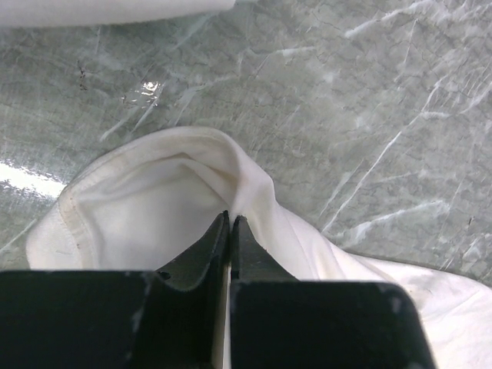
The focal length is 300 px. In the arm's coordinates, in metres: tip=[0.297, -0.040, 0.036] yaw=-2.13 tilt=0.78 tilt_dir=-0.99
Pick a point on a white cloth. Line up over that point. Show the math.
White cloth: at (146, 200)
Spot straight below the gripper: (221, 212)
Error right in the picture ≈ -0.039 m
Error up in the picture ≈ 0.009 m
Picture right, in the arm's axes = (cos(yaw), sin(yaw)) = (cos(-2.13), sin(-2.13)) = (-0.531, -0.848)
Picture up, in the arm's axes = (-sin(yaw), cos(yaw)) = (0.848, -0.531)
Move = error right × picture right + error up × picture up = -0.039 × (-0.531, -0.848) + 0.009 × (0.848, -0.531) = (0.028, 0.028) m
Target = tip + move = (0.297, -0.040) + (0.028, 0.028) = (0.325, -0.012) m
Length of the move = √(0.028² + 0.028²) = 0.040 m
Already lined up (within 0.02 m)? 0.040 ≥ 0.02, so no
